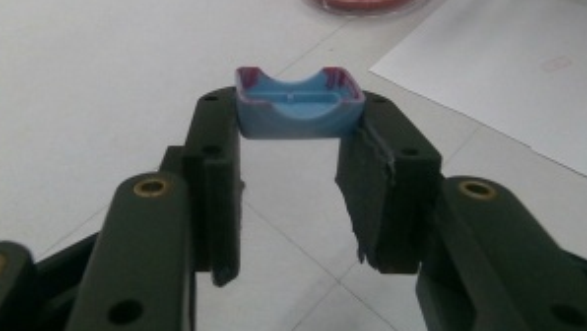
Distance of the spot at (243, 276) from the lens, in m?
0.154
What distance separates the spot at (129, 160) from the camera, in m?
0.189
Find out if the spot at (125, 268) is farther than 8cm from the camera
no
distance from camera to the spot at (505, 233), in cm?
7.1
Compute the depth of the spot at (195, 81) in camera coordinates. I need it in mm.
219
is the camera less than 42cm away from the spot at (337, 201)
yes
